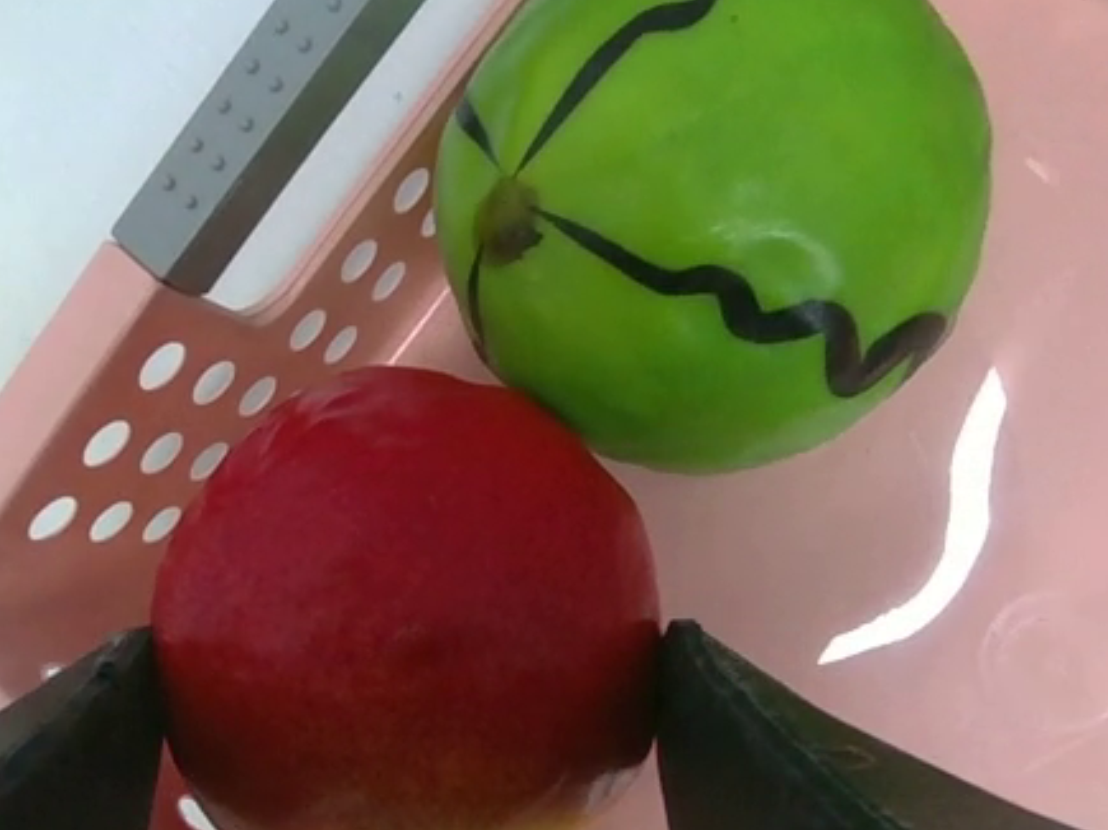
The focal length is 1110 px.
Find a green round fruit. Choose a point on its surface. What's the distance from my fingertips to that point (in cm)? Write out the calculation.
Where the fingertips would meet: pixel (395, 642), depth ~ 14.9 cm
Green round fruit: pixel (727, 179), depth ~ 13.2 cm
Forward = object depth - fingertip depth = 13.2 - 14.9 = -1.7 cm
Right of the fingertips ~ 4.0 cm
Down from the fingertips ~ -5.7 cm
Total distance = sqrt(forward**2 + right**2 + down**2) = sqrt((-1.7)**2 + 4.0**2 + (-5.7)**2) = 7.2 cm
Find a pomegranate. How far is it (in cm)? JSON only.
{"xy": [408, 586], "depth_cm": 12.5}
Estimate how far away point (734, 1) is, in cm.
13.2
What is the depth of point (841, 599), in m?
0.21
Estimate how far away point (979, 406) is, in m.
0.20
